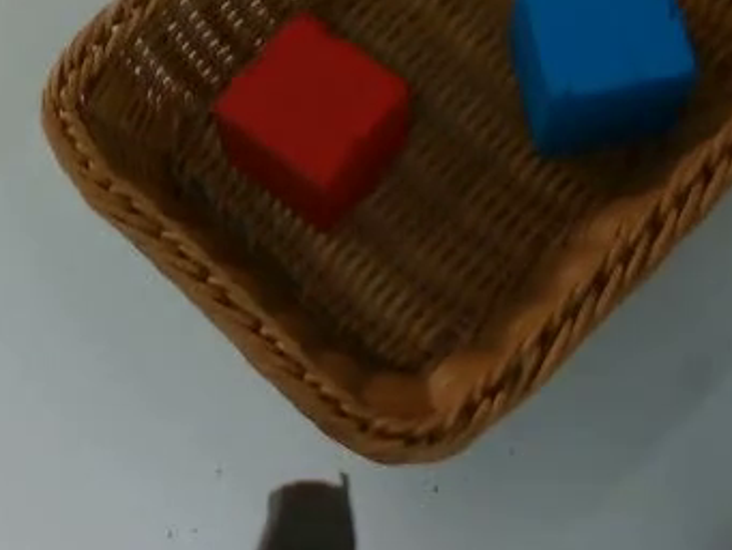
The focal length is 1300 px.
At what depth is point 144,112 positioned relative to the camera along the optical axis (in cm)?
47.8

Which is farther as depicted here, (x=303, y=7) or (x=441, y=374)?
(x=303, y=7)

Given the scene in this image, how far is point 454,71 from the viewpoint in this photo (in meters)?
0.501

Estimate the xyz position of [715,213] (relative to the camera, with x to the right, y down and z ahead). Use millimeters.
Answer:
(128, -23, 494)

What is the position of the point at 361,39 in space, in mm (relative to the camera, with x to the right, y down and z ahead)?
(-2, -92, 506)

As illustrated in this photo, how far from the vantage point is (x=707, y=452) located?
468mm

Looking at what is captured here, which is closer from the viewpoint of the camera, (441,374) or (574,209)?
(441,374)

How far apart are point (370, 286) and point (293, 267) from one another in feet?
0.096

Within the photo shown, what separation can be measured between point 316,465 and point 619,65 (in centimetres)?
17.3

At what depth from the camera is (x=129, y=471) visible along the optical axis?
468 mm

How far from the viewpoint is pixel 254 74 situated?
0.446 metres

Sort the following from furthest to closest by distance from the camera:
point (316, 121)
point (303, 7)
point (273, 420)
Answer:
1. point (303, 7)
2. point (273, 420)
3. point (316, 121)

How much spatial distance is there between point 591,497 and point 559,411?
3.1 cm

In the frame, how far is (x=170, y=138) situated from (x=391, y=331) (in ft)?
0.367

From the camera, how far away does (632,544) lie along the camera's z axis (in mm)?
459

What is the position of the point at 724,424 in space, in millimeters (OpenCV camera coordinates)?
(124, 51, 471)

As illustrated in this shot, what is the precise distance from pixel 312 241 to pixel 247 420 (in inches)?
2.73

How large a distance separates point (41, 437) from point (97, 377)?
0.096 ft

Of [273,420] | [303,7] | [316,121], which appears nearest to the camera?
[316,121]

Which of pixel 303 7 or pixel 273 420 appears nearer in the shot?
pixel 273 420

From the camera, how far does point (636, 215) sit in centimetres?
42.8

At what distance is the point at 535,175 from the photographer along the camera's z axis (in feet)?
1.604

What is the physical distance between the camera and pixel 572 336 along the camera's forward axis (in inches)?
16.28
